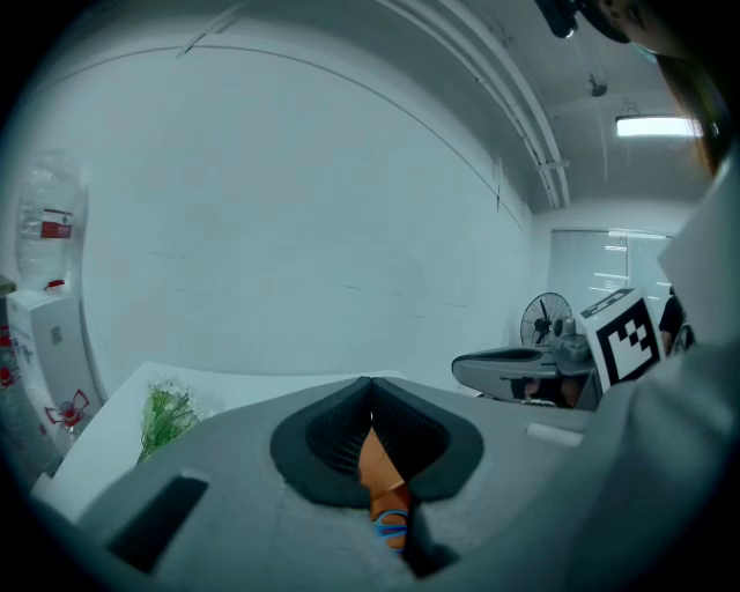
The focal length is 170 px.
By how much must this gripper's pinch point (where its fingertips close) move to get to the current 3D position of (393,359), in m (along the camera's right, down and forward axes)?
(0.115, 0.307, 0.815)

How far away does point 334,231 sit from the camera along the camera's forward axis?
2.234 feet

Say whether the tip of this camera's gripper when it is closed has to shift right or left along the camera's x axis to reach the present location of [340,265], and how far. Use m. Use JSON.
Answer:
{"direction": "left", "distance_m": 0.136}

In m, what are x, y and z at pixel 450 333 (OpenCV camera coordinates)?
(0.558, 0.281, 1.157)

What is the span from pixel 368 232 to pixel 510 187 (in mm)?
2007

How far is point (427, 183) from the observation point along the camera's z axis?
88.2cm

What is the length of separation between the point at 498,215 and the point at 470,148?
665 mm

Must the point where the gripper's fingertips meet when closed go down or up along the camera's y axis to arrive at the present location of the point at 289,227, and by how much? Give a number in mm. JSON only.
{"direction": "up", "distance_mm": 303}

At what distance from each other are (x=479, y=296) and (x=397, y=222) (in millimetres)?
965

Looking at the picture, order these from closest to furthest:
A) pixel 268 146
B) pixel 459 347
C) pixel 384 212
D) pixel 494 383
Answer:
pixel 494 383 → pixel 268 146 → pixel 384 212 → pixel 459 347

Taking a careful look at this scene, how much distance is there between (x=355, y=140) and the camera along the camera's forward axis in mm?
653

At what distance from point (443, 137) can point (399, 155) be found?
0.52 meters

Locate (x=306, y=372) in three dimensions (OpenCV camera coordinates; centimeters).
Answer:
(-27.9, 34.4, 69.5)

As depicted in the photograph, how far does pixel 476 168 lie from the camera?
1125mm

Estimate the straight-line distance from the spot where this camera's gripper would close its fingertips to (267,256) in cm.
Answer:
63.0

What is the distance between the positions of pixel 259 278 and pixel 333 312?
1.054ft

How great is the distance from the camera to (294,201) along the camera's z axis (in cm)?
58.6

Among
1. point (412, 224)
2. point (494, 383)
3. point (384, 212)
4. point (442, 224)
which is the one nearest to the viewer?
point (494, 383)

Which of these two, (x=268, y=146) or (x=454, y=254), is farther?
(x=454, y=254)

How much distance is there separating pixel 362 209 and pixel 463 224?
30.19 inches

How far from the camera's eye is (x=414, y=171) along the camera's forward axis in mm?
829

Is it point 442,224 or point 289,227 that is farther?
point 442,224

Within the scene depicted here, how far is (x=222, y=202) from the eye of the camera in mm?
462

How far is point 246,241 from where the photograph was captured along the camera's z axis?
0.53m

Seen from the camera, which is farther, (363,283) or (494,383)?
(363,283)

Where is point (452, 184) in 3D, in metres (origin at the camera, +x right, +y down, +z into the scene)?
(0.540, -0.730, 0.989)

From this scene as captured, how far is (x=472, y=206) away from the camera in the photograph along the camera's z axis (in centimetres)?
112.0
